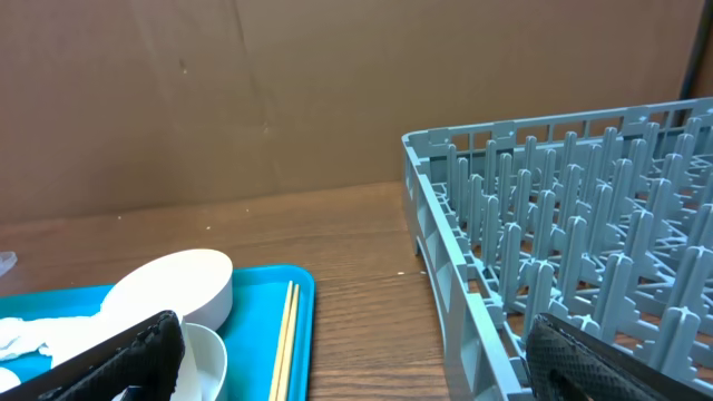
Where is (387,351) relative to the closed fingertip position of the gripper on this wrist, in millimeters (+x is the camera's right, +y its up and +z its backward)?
(29, -96, -214)

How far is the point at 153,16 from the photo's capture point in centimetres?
51.5

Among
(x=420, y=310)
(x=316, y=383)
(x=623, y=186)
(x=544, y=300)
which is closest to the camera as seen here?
(x=544, y=300)

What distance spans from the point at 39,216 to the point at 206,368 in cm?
61.2

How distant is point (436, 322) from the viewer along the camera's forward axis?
0.33 metres

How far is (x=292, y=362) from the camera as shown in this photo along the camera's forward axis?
0.30 metres

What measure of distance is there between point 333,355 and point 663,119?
1.873ft

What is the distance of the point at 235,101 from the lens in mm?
573

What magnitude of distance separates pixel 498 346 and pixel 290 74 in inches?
19.36

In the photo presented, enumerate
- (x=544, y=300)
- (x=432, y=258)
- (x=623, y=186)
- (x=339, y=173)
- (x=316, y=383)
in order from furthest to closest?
(x=339, y=173), (x=623, y=186), (x=432, y=258), (x=316, y=383), (x=544, y=300)

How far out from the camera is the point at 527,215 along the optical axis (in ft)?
1.46

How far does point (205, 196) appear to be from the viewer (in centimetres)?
64.9

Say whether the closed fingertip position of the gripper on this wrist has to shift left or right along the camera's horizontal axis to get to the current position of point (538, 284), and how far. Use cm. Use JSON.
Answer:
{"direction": "right", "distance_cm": 13.0}

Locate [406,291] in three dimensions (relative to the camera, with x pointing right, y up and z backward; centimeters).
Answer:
(5.5, -9.6, -37.6)

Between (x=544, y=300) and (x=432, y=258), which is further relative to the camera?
(x=432, y=258)

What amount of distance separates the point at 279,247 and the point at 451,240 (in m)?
0.28

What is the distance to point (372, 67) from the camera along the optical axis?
0.55 metres

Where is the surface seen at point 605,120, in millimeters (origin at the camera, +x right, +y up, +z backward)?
(387, 120, -549)

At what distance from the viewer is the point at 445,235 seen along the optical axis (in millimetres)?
272

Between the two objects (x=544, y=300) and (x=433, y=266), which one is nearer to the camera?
(x=544, y=300)

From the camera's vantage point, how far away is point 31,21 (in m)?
0.52

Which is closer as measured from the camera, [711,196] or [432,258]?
[432,258]

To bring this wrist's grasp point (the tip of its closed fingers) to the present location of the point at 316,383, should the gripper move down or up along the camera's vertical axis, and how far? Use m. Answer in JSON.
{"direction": "down", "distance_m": 0.113}

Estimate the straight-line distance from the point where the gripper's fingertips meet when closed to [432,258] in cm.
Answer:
23.3

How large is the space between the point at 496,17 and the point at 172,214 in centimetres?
60.8

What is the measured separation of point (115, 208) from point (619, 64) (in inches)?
35.03

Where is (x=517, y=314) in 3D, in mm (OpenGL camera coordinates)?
(150, -106, -328)
